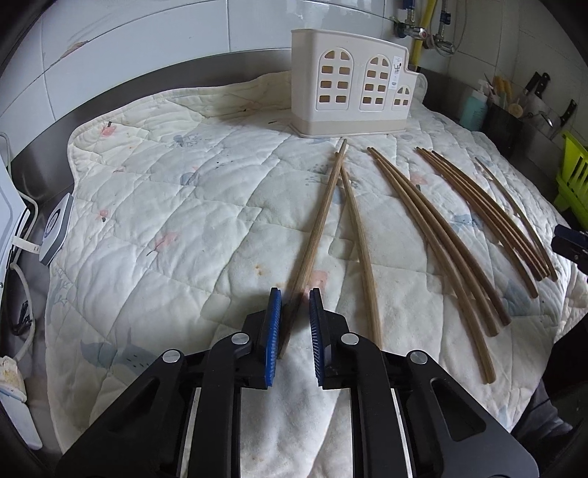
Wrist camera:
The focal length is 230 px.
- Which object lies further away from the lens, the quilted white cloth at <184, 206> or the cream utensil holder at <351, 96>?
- The cream utensil holder.
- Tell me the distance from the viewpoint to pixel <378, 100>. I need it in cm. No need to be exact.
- Roughly 25cm.
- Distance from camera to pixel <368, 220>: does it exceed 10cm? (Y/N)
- Y.
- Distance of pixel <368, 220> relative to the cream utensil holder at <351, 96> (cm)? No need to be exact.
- Roughly 18cm.
